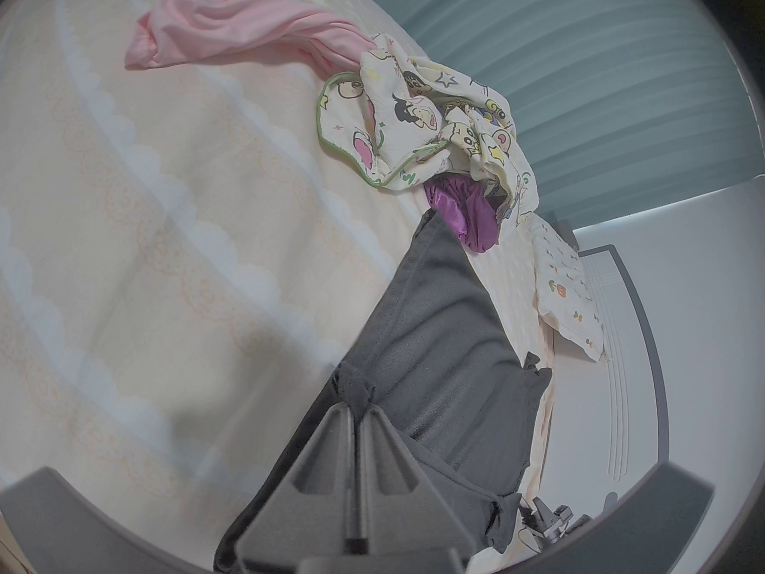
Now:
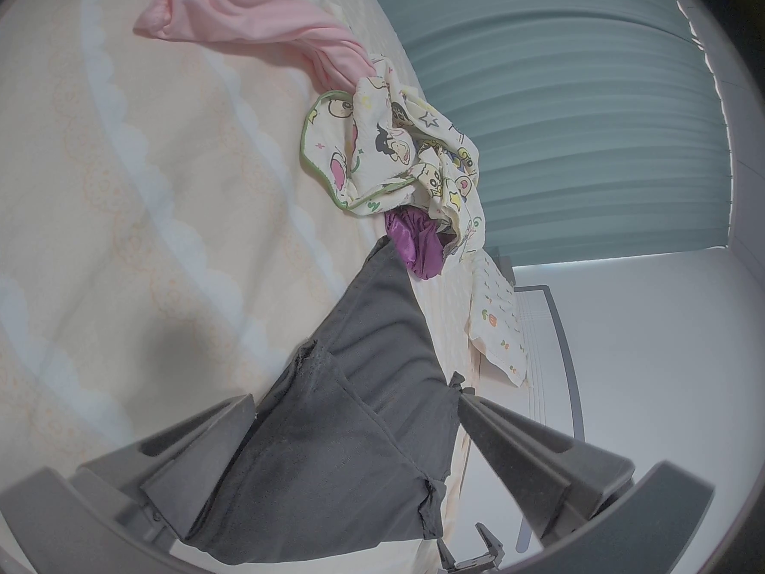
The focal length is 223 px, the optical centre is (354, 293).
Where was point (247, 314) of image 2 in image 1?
[287, 307]
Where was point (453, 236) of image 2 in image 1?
[504, 197]
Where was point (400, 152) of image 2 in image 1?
[424, 117]
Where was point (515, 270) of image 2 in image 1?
[576, 233]
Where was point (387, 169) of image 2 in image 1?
[415, 138]
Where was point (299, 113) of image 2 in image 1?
[309, 101]
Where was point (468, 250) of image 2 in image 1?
[523, 212]
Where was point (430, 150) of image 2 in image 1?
[456, 110]
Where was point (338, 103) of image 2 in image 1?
[347, 85]
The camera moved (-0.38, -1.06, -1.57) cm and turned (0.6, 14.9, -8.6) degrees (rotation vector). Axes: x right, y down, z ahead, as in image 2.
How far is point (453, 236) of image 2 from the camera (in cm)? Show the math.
Match in image 1: (504, 197)
Lens distortion: too large to triangulate
Depth by eye ≈ 24.5 cm
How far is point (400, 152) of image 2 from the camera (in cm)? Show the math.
Match in image 1: (424, 117)
Lens distortion: too large to triangulate
Depth by eye ≈ 20.4 cm
